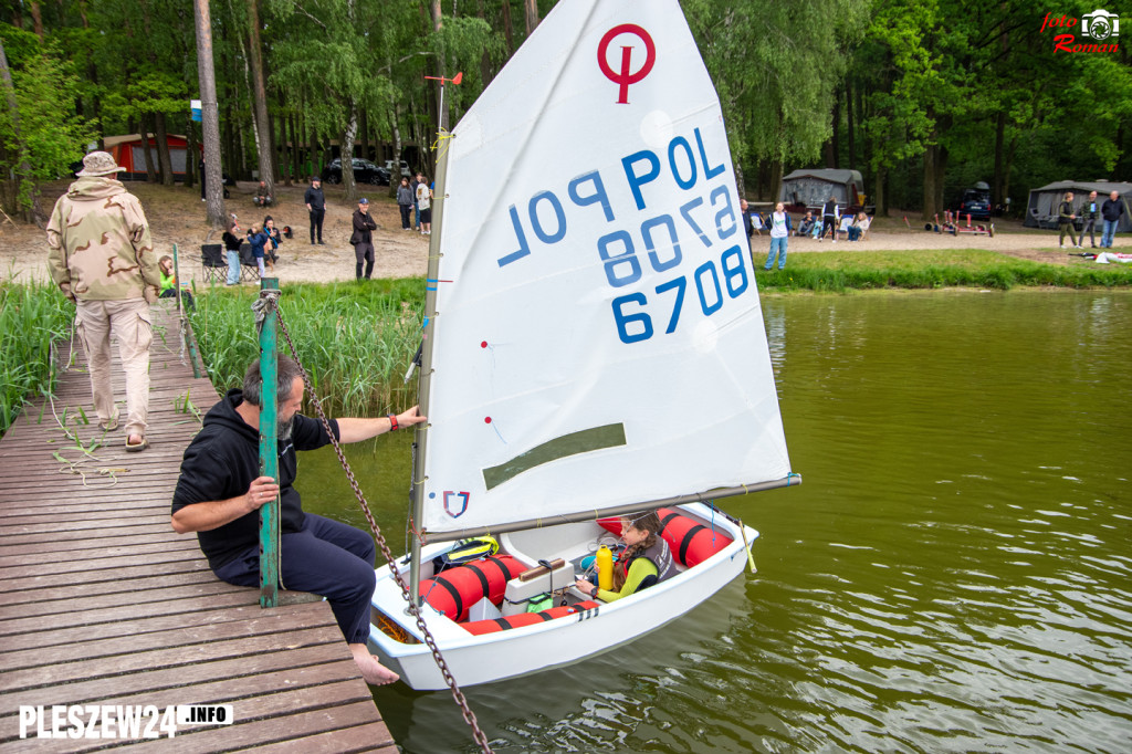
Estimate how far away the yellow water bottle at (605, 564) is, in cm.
581.2
